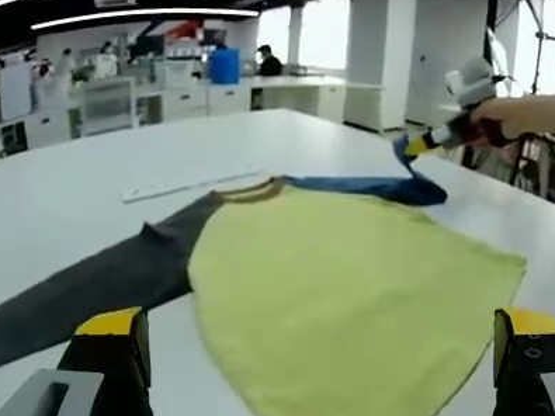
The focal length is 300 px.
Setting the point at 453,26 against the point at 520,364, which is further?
the point at 453,26

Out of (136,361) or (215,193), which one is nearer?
(136,361)

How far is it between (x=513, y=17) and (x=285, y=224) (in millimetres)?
4855

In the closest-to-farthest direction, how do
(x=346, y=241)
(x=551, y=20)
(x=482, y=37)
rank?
(x=346, y=241)
(x=551, y=20)
(x=482, y=37)

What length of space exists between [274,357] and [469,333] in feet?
0.599

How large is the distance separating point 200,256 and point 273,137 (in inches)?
21.21

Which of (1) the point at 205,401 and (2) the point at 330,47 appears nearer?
(1) the point at 205,401

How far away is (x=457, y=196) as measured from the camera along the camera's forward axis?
1.622ft

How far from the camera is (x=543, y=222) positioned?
38.8 cm

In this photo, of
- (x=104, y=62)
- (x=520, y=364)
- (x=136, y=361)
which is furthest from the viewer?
(x=104, y=62)

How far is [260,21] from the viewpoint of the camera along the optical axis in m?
5.629

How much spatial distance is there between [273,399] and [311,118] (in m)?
0.983

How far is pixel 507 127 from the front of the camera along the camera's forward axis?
0.307 m

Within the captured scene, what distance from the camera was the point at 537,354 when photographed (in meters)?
0.057

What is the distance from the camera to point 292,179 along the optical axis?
537mm

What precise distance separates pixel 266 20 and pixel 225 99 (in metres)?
4.426

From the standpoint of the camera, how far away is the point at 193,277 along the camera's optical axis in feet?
1.007

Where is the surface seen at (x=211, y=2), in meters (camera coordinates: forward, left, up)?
(5.089, 1.557, 4.238)

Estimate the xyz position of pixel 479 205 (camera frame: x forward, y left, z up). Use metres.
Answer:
(0.456, -0.367, -0.001)

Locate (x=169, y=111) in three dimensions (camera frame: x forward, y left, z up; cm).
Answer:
(222.1, 89.5, 75.4)

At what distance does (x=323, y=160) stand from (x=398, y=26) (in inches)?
164.01

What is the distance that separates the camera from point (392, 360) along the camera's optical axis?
0.212m

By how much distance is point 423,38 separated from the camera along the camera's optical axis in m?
4.015
